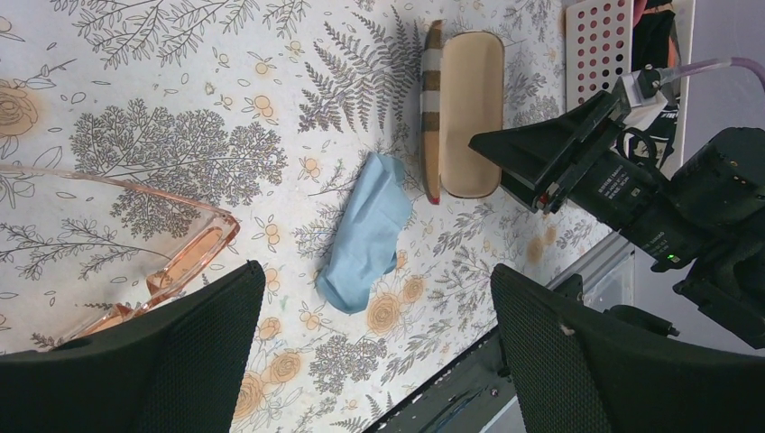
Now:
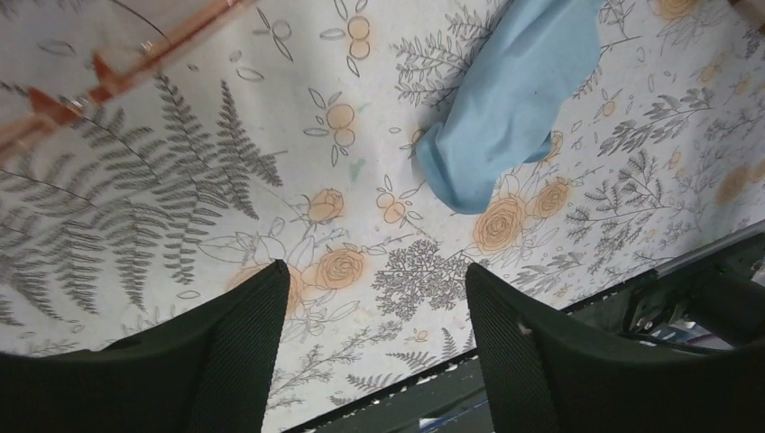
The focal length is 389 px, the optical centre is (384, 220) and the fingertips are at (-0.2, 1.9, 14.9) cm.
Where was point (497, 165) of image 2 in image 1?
[367, 279]
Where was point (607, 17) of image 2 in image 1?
[408, 186]
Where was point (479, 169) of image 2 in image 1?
[356, 284]
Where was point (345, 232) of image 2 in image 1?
[284, 341]
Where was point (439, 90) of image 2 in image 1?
[323, 247]
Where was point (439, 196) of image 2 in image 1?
[335, 306]
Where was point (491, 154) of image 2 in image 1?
[362, 274]
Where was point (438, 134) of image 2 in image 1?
[327, 271]
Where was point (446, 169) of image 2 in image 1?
[336, 289]
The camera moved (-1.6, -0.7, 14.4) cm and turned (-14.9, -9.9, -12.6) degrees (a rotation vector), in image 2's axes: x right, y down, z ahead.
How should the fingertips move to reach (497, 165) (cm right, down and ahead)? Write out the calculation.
Same point in image 1: (367, 279)
Lens distortion: small
Corrected for the turn = (367, 279) rotated by (14.9, 9.9, 12.6) degrees = (433, 180)
Parallax in x = 433 - 497 = -64 px
Pixels from centre = 433 - 384 = 49 px
Depth = (focal length * move right - pixels from centre * move ahead) / parallax = (389 * (-1.6) - 49 * 14.4) / (-64) = (-622.4 - 705.6) / (-64) = -1328 / (-64) = 20.8 cm
Right of the camera = (x - centre x) * depth / focal length = (497 - 384) * 20.8 / 389 = 6.0 cm
Down from the camera = (y - centre y) * depth / focal length = (165 - 220) * 20.8 / 389 = -2.9 cm
From the fingertips = (right, down, depth) - fingertips = (6.0, -2.9, 20.8) - (-0.2, 1.9, 14.9) = (6.2, -4.8, 5.9) cm
Between the fingers? no
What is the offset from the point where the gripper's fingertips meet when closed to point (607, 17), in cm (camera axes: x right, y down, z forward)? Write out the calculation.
Same point in image 1: (408, 186)
Lens distortion: small
Corrected for the turn = (408, 186) rotated by (14.9, 9.9, 12.6) degrees = (500, 92)
Parallax in x = 500 - 607 = -107 px
Pixels from centre = 500 - 384 = 116 px
Depth = (focal length * move right - pixels from centre * move ahead) / parallax = (389 * (-1.6) - 116 * 14.4) / (-107) = (-622.4 - 1670.4) / (-107) = -2292.8 / (-107) = 21.4 cm
Right of the camera ≈ 12.4 cm
Down from the camera ≈ -11.3 cm
From the fingertips = (right, down, depth) - fingertips = (12.4, -11.3, 21.4) - (-0.2, 1.9, 14.9) = (12.6, -13.2, 6.5) cm
Between the fingers? no
